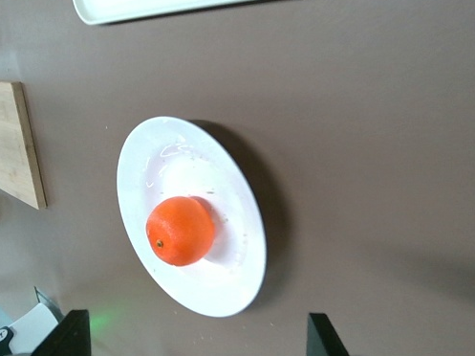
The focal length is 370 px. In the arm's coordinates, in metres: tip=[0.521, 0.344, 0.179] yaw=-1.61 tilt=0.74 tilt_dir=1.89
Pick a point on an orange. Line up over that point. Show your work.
Orange: at (181, 231)
Where the gripper would land: (357, 199)
Gap right in the image ≈ -0.152 m
Gap up in the image ≈ -0.056 m
Image right, in the arm's axes = (cos(yaw), sin(yaw)) = (cos(-1.61), sin(-1.61)) = (-0.039, -0.999)
Image up, in the arm's axes = (-sin(yaw), cos(yaw)) = (0.999, -0.039)
Move = gap right × image right + gap up × image up = -0.152 × (-0.039, -0.999) + (-0.056) × (0.999, -0.039) = (-0.050, 0.154) m
New position = tip + move = (0.521, 0.344) + (-0.050, 0.154) = (0.471, 0.498) m
Distance to move = √((-0.050)² + 0.154²) = 0.162 m
Lined up already (within 0.02 m)? 0.162 ≥ 0.02, so no
